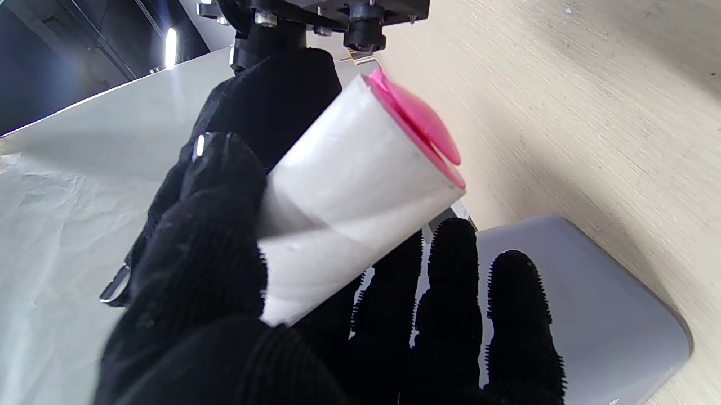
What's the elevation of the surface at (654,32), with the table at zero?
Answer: Measured up from the table, the surface at (654,32) is at 0.000 m.
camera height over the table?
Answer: The camera is 0.188 m above the table.
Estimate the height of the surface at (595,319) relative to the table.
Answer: Relative to the table, the height of the surface at (595,319) is 0.047 m.
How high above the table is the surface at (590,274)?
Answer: Relative to the table, the height of the surface at (590,274) is 0.026 m.
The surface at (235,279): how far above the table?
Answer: The surface at (235,279) is 0.216 m above the table.
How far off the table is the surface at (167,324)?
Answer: Relative to the table, the height of the surface at (167,324) is 0.226 m.
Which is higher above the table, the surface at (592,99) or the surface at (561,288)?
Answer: Of the surface at (592,99) and the surface at (561,288), the surface at (561,288) is higher.
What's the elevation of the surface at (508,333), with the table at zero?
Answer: Measured up from the table, the surface at (508,333) is at 0.149 m.
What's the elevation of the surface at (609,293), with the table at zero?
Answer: Relative to the table, the height of the surface at (609,293) is 0.026 m.
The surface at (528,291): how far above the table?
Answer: Relative to the table, the height of the surface at (528,291) is 0.135 m.
